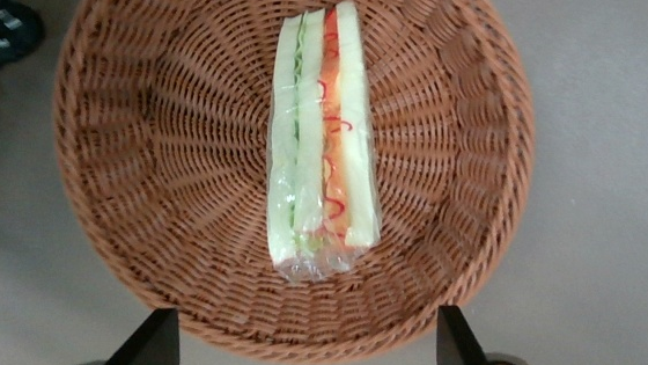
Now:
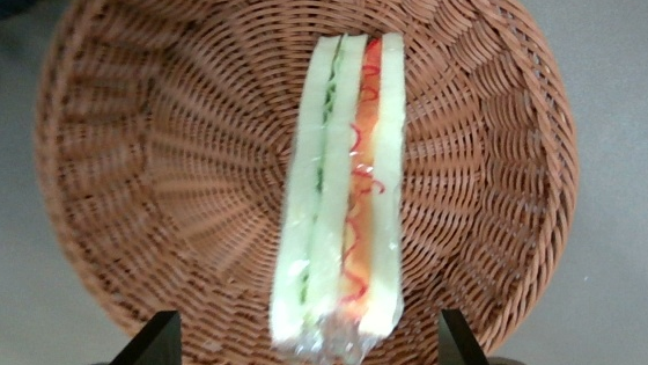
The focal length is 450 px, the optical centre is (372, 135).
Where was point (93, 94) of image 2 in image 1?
[100, 106]
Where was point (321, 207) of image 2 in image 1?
[299, 150]
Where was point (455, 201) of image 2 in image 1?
[434, 146]
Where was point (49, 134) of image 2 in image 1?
[68, 145]
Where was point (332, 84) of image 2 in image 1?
[299, 52]
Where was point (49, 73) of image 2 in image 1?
[60, 90]
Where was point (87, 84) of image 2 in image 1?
[93, 96]
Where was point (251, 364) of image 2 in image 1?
[278, 330]
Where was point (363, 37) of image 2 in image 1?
[321, 11]
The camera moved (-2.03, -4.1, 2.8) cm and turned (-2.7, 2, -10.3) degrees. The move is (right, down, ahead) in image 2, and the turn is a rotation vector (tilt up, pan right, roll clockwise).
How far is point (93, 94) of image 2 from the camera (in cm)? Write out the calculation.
Same point in image 1: (100, 106)
Lens distortion: small
Without the rotation = (100, 106) rotated by (2.7, -2, 10.3) degrees = (88, 33)
Parallax in y = 33 − 94 = -61 px
Pixels from centre = 33 − 135 = -102 px
Depth = (focal length × move down − pixels from centre × move ahead) / parallax = (450 × (-4.1) − (-102) × 2.8) / (-61) = (-1845 − (-285.6)) / (-61) = -1559.4 / (-61) = 25.6 cm
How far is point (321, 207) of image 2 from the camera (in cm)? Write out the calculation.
Same point in image 1: (299, 150)
Lens distortion: small
Without the rotation = (299, 150) rotated by (2.7, -2, 10.3) degrees = (283, 114)
Parallax in y = 114 − 207 = -93 px
Pixels from centre = 114 − 135 = -21 px
Depth = (focal length × move down − pixels from centre × move ahead) / parallax = (450 × (-4.1) − (-21) × 2.8) / (-93) = (-1845 − (-58.8)) / (-93) = -1786.2 / (-93) = 19.2 cm
